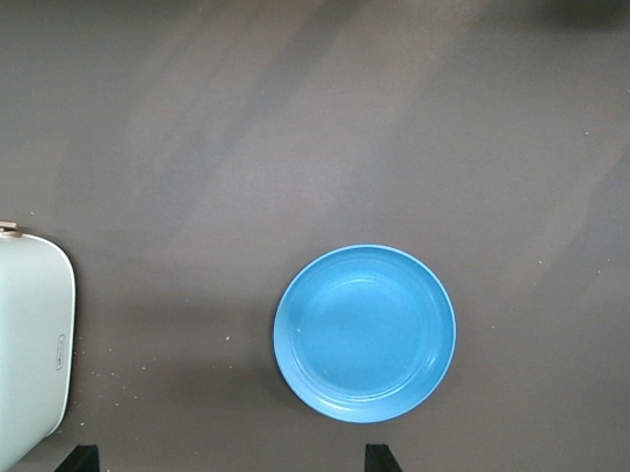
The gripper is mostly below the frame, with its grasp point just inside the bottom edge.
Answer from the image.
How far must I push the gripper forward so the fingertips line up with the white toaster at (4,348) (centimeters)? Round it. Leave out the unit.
20
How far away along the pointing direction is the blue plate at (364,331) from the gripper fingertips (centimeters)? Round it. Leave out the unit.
34
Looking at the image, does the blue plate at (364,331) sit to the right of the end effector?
Yes
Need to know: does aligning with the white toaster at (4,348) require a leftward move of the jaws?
Yes
